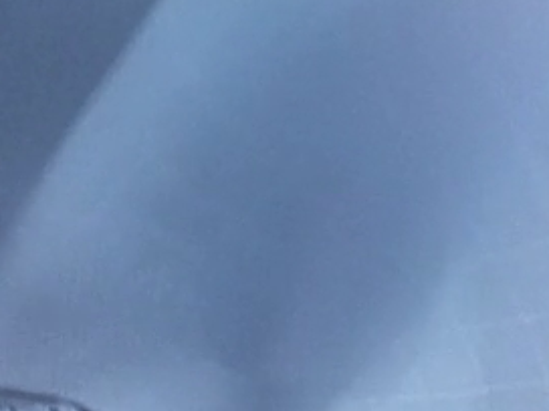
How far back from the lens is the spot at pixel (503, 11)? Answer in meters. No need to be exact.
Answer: 0.08 m
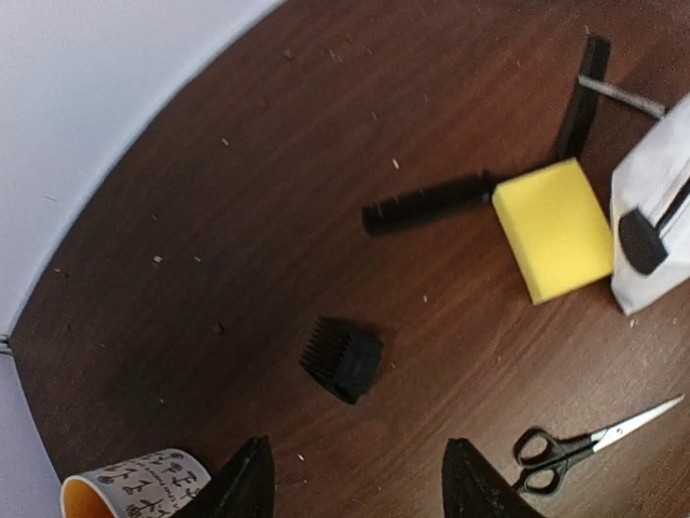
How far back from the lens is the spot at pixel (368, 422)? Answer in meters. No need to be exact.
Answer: 0.26 m
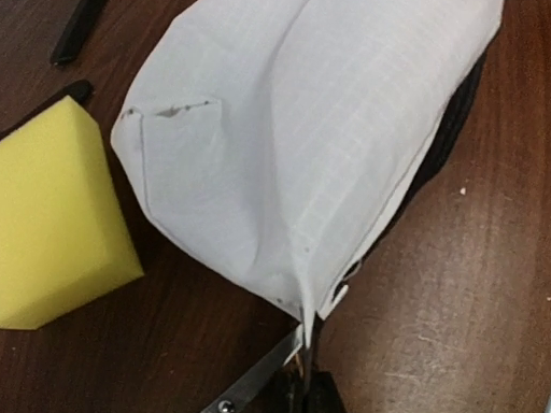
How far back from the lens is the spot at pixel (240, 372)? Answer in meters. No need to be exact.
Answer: 0.13 m
